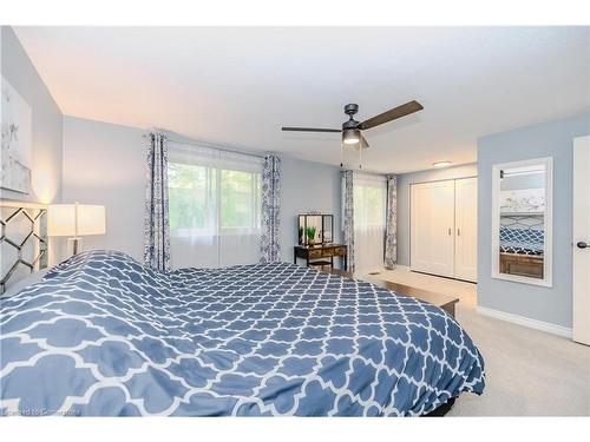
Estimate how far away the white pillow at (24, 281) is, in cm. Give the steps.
Edges: (0, 295), (48, 270)
Physical size ≈ 27.5 cm
Size in pixels = √((48 - 0)² + (295 - 270)²) = 54 px
Focal length ≈ 260 px
Depth = focal length × physical size / size in pixels = 260 × 27.5 / 54 = 132.4 cm
